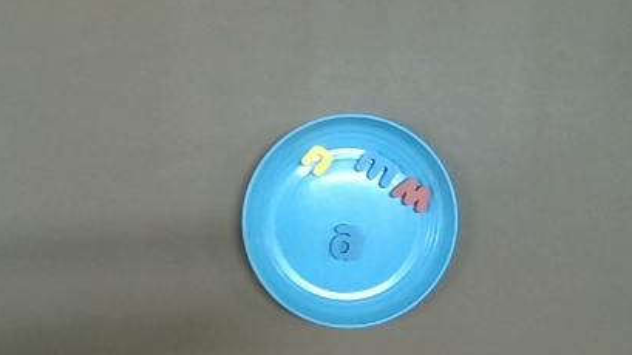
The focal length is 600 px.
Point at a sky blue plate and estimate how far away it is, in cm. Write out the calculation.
Pixel: (351, 198)
Opposite edges: (243, 220), (456, 220)
Apparent size = 456 - 243 = 213 px
Real size ≈ 19.7 cm
Distance from the camera = focal length * real size / apparent size = 600 * 19.7 / 213 = 55.5 cm
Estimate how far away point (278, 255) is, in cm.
57.4
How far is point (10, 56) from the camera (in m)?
0.560
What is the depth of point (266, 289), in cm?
55.7
